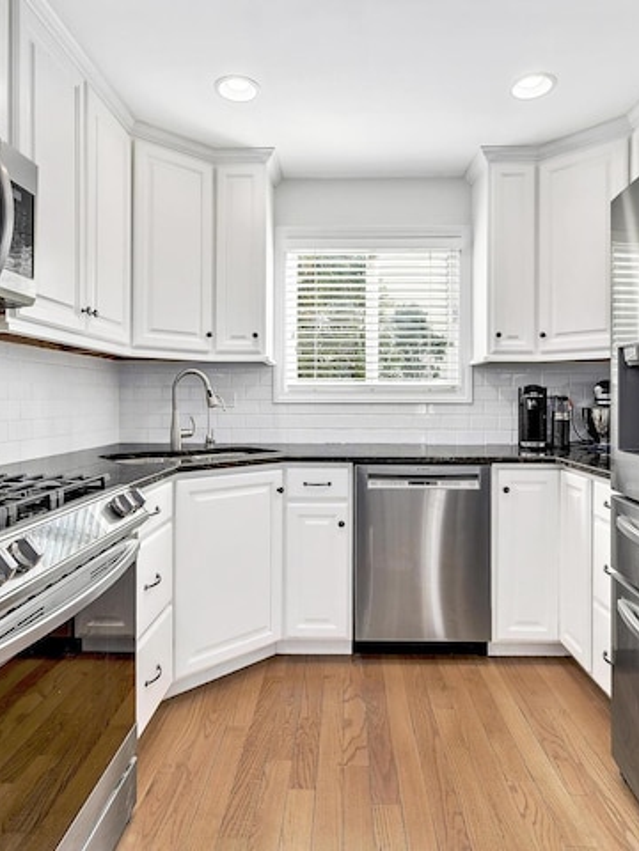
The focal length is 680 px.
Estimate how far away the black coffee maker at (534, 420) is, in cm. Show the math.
Edges: (532, 384), (532, 449)
True size ≈ 32.8 cm
Apparent size = 449 - 384 = 65 px
Depth = focal length * true size / apparent size = 680 * 32.8 / 65 = 343.1 cm
